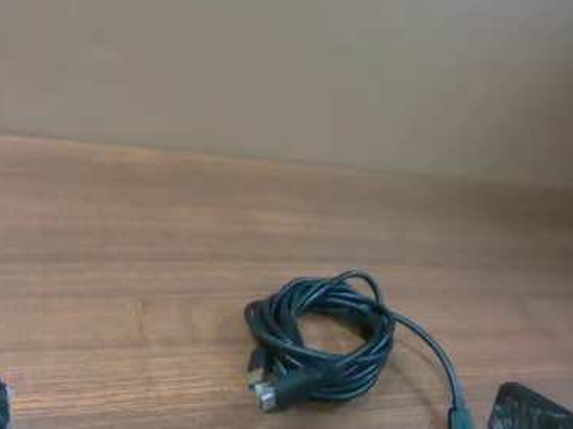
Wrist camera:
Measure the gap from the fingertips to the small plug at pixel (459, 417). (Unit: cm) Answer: about 29.7 cm
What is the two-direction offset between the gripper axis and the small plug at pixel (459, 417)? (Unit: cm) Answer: right 13.7 cm, down 19.5 cm
